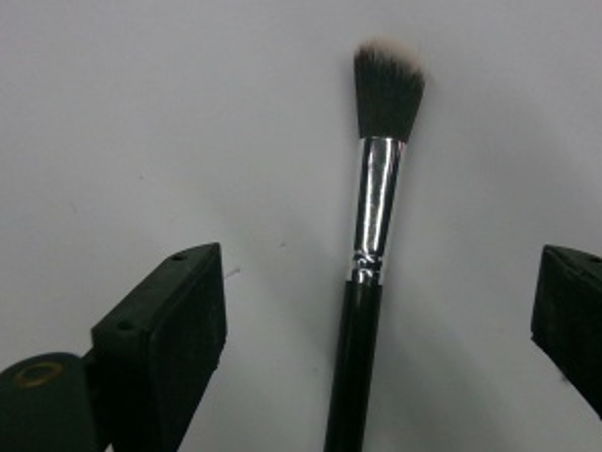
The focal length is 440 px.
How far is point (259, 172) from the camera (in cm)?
14.7
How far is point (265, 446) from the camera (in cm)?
14.1
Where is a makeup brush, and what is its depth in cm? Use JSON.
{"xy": [391, 80], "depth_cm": 13.8}
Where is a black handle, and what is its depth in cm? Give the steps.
Location: (360, 310)
Endpoints: (334, 384), (368, 389)
Size in the image = √((368 - 334)² + (389 - 384)²) = 34 px
True size ≈ 1.0 cm
Depth = focal length × true size / size in the image = 440 × 1.0 / 34 = 12.9 cm
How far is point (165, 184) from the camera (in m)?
0.15
